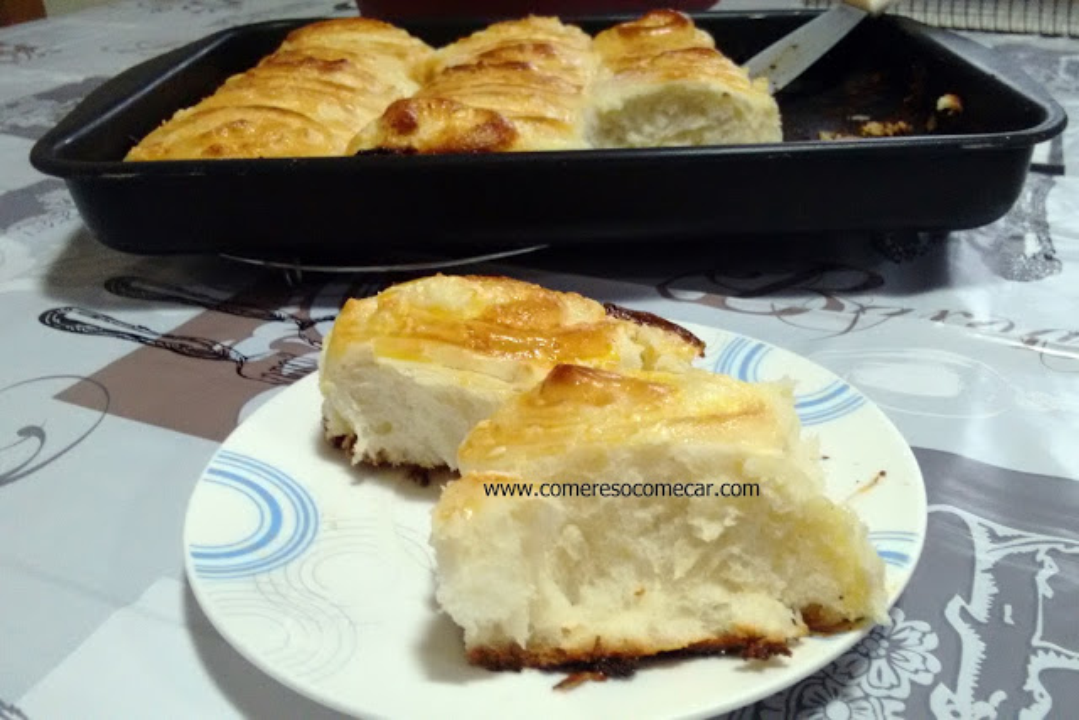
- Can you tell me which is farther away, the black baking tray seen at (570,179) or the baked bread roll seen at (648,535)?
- the black baking tray
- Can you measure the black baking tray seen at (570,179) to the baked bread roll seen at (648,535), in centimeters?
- 18.2 centimeters
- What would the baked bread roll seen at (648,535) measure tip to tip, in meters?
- 0.103 meters
